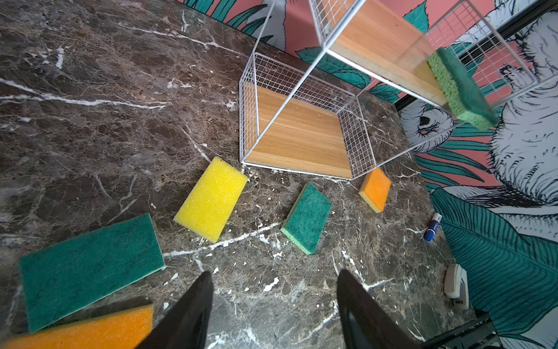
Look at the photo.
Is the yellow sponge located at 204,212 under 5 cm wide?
No.
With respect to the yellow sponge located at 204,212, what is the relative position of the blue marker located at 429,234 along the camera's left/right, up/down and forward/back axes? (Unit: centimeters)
right by 55.7, down by 11.7 and forward by 27.5
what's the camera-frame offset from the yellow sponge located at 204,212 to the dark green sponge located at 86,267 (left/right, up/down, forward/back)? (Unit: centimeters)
left by 10.3, down by 4.0 and back by 7.8
